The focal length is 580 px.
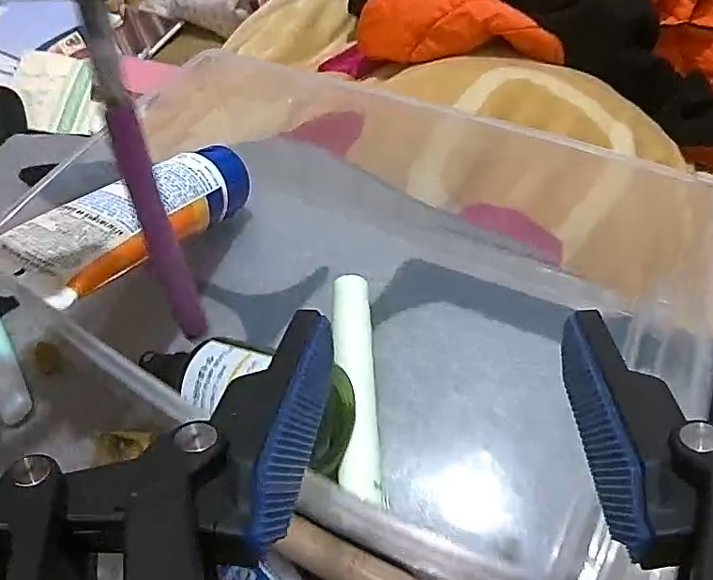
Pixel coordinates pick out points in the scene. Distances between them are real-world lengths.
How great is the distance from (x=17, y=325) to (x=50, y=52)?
25.71 inches

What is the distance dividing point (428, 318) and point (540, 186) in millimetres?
75

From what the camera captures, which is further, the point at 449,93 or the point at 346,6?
the point at 346,6

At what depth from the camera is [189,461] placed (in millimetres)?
78

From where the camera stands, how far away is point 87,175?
23.6 cm

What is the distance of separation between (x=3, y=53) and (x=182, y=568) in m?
0.918

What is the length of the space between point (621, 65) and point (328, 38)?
37.0 cm

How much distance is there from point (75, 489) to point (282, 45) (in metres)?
0.667

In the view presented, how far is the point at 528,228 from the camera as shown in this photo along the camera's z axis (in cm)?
24.5

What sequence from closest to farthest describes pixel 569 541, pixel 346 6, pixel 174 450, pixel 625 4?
pixel 174 450 → pixel 569 541 → pixel 625 4 → pixel 346 6

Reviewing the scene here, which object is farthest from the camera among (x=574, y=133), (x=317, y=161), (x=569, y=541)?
(x=574, y=133)

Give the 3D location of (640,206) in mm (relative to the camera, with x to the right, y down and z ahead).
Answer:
(111, -30, 207)

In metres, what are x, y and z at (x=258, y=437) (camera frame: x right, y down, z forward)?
(-0.015, 0.022, 0.085)

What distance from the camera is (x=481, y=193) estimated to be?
0.245 meters

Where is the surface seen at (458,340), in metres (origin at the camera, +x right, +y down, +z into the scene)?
(0.043, 0.022, 0.244)

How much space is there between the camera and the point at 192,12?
86.7 cm

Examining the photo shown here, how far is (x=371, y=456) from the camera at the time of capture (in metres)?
0.199

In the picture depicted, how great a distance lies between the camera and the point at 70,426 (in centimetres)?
23.0

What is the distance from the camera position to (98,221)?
210 millimetres

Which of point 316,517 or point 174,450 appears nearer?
point 174,450

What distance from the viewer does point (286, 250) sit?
28.2 centimetres

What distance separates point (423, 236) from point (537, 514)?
0.467 ft

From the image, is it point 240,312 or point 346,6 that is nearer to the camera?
point 240,312
